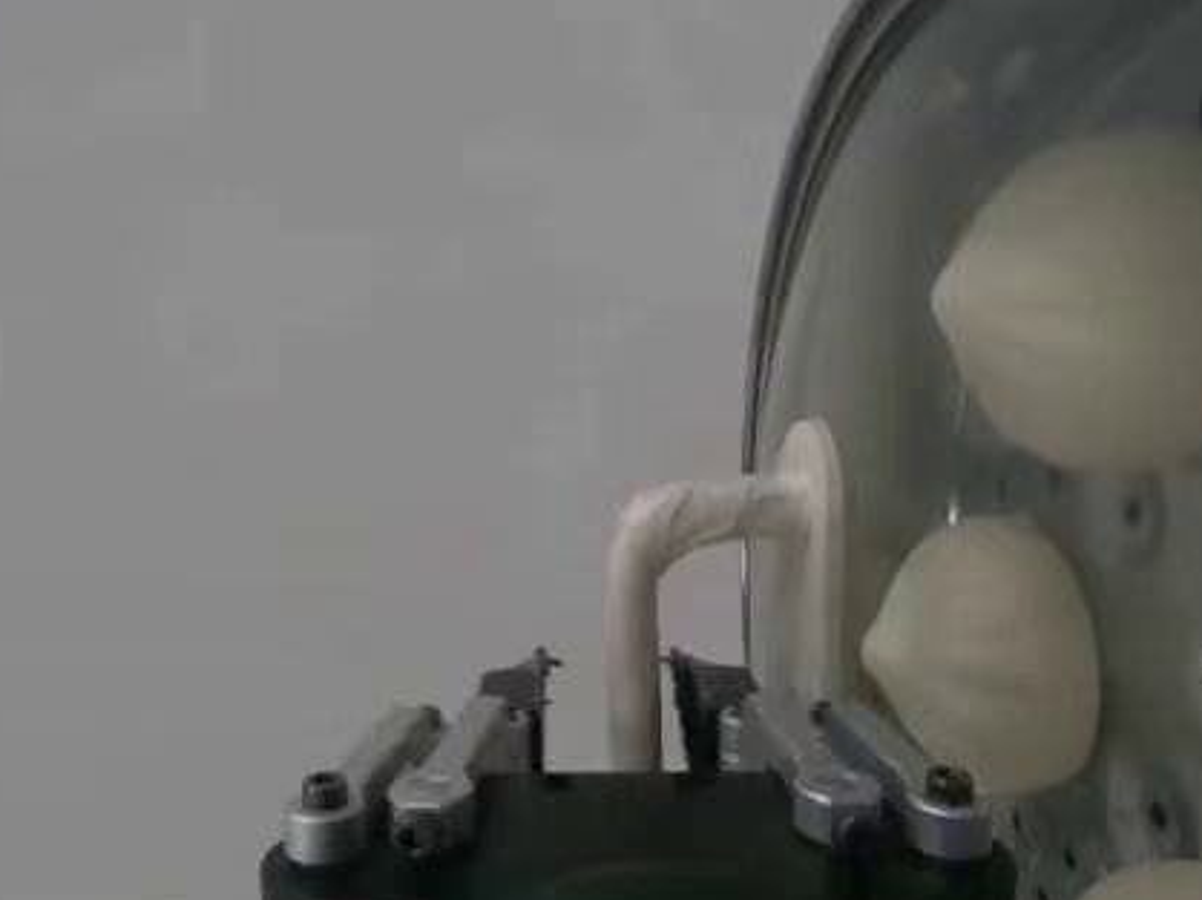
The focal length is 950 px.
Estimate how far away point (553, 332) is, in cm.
48.5
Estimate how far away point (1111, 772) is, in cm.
23.4
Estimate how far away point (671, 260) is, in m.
0.489
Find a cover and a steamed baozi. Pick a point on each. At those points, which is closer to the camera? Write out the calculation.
Cover: pixel (858, 274), depth ≈ 26.6 cm
Steamed baozi: pixel (1102, 297), depth ≈ 18.2 cm
Comparison: 18.2 < 26.6
Closer to the camera: steamed baozi
